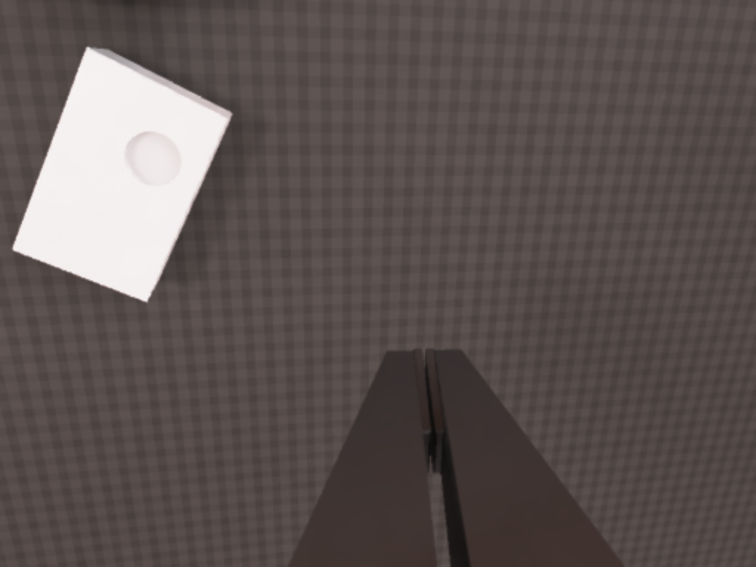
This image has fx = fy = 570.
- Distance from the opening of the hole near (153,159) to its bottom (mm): 5
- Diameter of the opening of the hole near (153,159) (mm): 19
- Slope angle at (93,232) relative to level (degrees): 0
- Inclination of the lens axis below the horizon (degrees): 67
